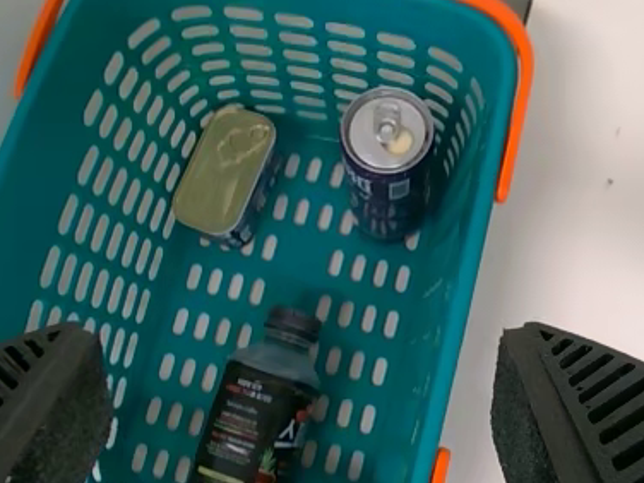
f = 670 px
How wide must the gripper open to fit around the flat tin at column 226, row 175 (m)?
Approximately 0.058 m.

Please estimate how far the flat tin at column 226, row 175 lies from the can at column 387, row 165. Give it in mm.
Approximately 164 mm.

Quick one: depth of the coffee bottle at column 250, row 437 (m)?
Approximately 0.441 m.

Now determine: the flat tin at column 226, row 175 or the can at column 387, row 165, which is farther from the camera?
The flat tin.

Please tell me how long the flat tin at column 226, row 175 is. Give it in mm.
Approximately 101 mm.

